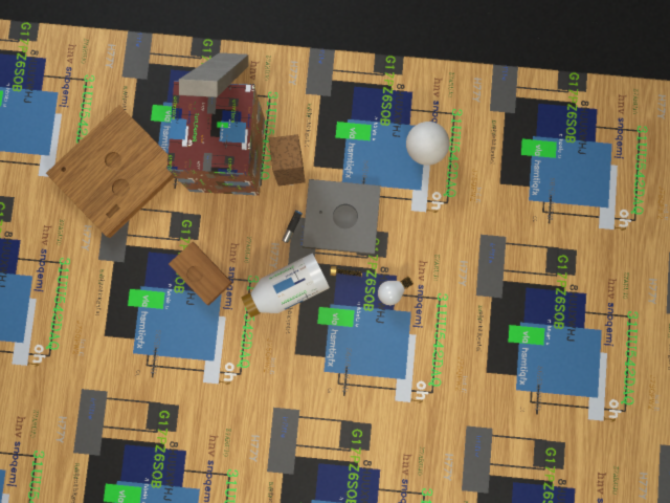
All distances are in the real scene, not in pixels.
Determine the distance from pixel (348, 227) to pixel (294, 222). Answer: 7 cm.
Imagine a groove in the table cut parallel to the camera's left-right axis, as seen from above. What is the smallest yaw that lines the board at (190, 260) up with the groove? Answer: 46°.
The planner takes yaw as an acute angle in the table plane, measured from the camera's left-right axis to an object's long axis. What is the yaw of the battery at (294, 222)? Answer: 65°.
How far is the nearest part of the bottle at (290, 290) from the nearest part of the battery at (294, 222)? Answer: 3 cm.
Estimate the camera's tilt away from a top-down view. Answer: 6°.
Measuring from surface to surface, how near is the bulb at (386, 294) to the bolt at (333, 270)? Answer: 3 cm.
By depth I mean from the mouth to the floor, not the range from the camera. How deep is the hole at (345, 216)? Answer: 1 cm.
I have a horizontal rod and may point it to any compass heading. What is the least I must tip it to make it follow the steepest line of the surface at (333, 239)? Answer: 0°.
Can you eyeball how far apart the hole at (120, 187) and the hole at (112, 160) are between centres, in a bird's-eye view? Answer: 4 cm.
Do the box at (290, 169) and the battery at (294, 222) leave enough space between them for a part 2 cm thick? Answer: Yes.
